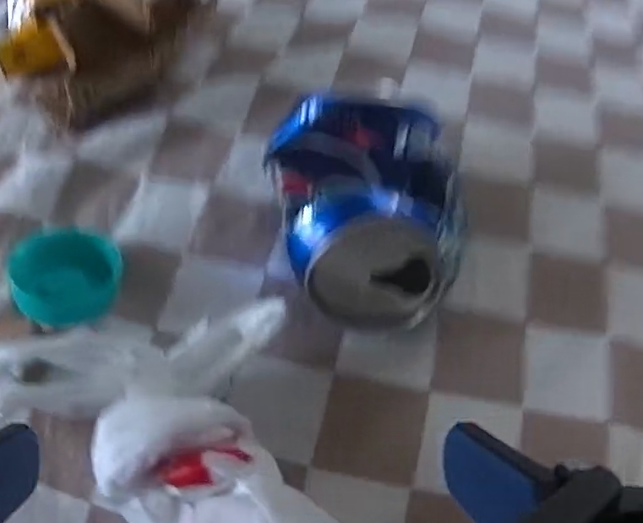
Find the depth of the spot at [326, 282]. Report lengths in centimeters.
23.2 cm

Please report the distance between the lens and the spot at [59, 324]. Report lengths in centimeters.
24.3 cm

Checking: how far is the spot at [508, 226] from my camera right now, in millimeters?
290 mm

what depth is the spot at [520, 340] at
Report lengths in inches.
10.0 in

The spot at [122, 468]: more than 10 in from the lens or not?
no

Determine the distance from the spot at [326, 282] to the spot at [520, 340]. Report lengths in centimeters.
8.9 cm

